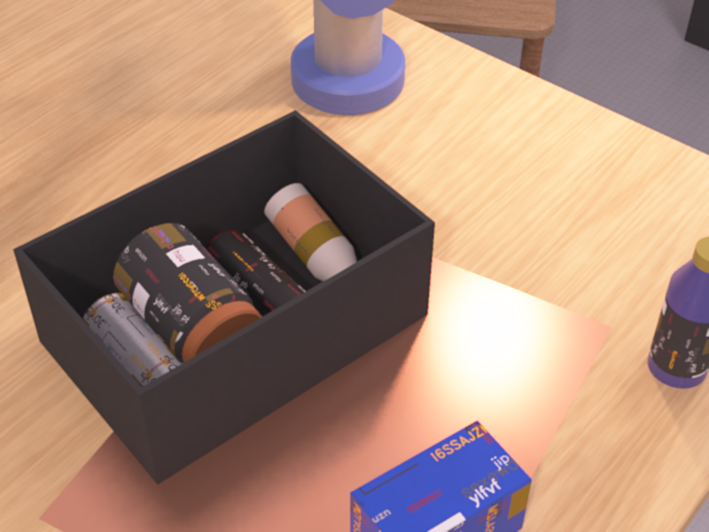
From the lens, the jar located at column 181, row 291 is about 96.2 cm away.
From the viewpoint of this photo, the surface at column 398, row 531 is 86.1 cm away.
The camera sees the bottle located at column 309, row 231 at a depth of 109.9 cm.
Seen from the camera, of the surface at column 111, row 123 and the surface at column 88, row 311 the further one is the surface at column 111, row 123.
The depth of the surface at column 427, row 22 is 224.0 cm.
